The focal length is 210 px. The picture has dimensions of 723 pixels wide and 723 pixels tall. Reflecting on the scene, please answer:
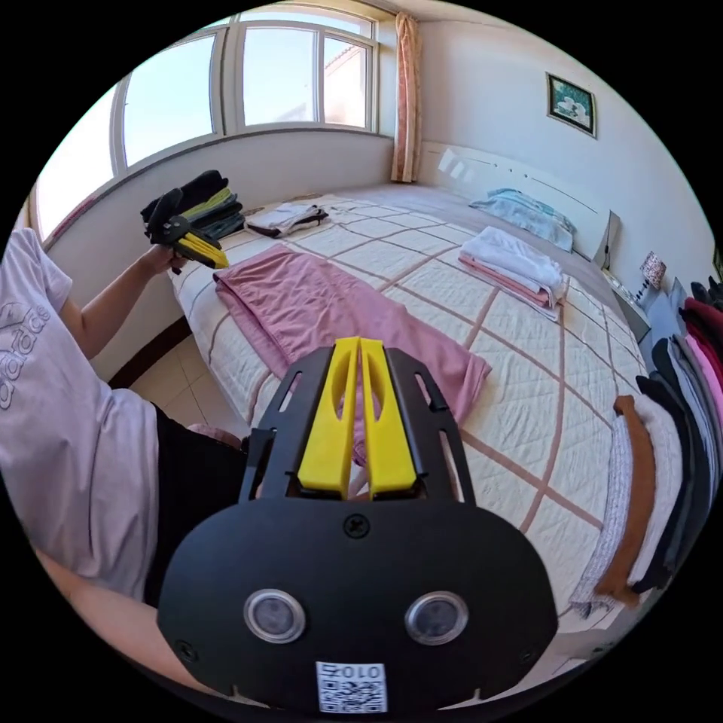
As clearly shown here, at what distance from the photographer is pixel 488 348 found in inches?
13.11

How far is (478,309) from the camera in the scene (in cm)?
40.1

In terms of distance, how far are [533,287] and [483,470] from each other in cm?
46.4

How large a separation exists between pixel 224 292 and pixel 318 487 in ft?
1.677

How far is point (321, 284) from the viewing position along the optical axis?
0.396 m

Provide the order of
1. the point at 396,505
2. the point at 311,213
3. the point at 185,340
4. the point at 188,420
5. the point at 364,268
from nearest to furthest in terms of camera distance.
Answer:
the point at 396,505 < the point at 364,268 < the point at 311,213 < the point at 188,420 < the point at 185,340

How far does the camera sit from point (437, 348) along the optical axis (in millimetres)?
299

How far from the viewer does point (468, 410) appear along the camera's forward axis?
0.244 meters

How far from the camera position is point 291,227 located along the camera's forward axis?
65.3 centimetres

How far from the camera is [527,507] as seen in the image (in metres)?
0.177

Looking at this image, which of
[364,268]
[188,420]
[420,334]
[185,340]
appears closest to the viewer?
[420,334]

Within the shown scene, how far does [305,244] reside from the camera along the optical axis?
0.598m

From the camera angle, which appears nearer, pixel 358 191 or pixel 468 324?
pixel 468 324

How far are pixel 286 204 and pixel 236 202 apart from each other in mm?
244

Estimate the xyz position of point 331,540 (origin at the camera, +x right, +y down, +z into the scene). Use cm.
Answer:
(-0.8, 4.3, 4.1)

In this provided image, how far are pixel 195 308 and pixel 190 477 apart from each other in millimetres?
437

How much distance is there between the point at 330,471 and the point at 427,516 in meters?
0.032

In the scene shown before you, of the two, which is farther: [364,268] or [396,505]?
[364,268]

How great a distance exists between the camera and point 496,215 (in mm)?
1212

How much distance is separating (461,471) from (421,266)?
1.817 ft

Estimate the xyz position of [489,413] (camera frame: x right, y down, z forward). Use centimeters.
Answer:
(17.7, 6.4, 25.7)

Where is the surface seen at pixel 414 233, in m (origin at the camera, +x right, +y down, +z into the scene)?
(0.197, -0.505, 0.684)

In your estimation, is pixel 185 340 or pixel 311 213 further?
pixel 185 340
